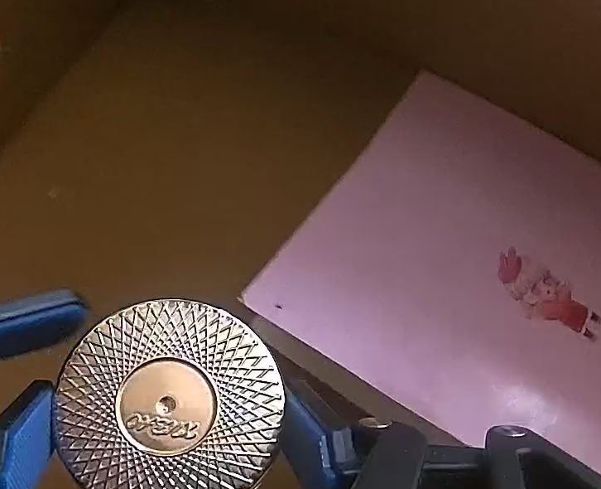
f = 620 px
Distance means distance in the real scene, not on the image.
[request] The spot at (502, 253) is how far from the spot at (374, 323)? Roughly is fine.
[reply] 6 centimetres
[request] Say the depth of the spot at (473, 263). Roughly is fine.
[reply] 22 centimetres
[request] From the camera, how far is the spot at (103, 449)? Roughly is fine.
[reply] 11 centimetres
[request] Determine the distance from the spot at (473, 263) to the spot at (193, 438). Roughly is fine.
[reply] 14 centimetres
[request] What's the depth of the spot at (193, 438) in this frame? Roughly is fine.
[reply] 11 centimetres
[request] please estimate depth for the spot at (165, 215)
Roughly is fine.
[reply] 26 centimetres
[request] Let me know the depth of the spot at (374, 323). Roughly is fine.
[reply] 20 centimetres
